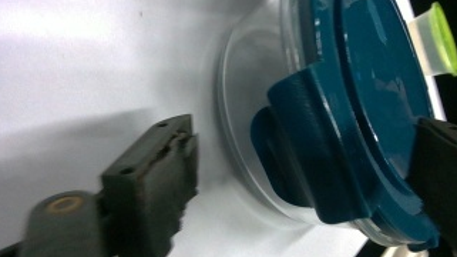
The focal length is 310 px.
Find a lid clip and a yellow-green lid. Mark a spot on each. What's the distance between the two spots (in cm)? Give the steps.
Lid clip: at (308, 142), depth ≈ 8.8 cm
Yellow-green lid: at (437, 40), depth ≈ 39.1 cm
Gap across the image ≈ 22.8 cm
Depth gap = 39.1 - 8.8 = 30.3 cm
Straight-line distance = √(gap across the image² + depth gap²) = √(22.8² + 30.3²) = 37.9 cm
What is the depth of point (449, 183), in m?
0.078
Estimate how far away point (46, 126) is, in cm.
9.3
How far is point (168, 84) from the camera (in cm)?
13.0
